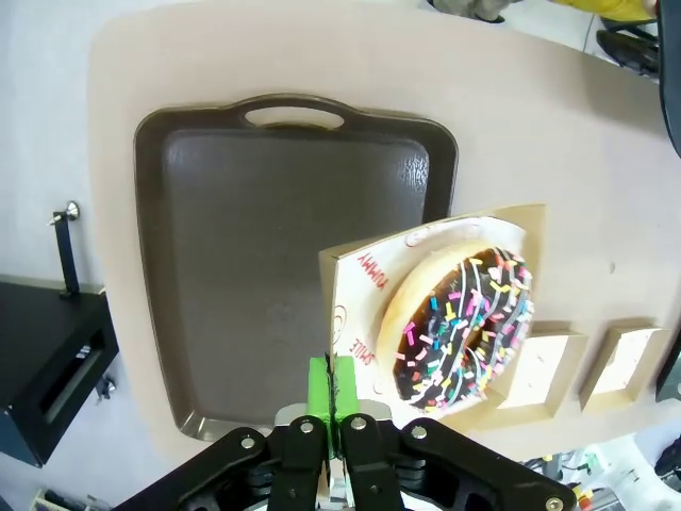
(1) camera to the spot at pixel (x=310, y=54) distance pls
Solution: around 306 mm
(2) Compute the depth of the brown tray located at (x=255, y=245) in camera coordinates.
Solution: around 368 mm
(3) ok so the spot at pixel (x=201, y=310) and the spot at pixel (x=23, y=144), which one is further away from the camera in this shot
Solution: the spot at pixel (x=23, y=144)
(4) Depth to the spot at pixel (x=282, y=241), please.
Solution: around 367 mm
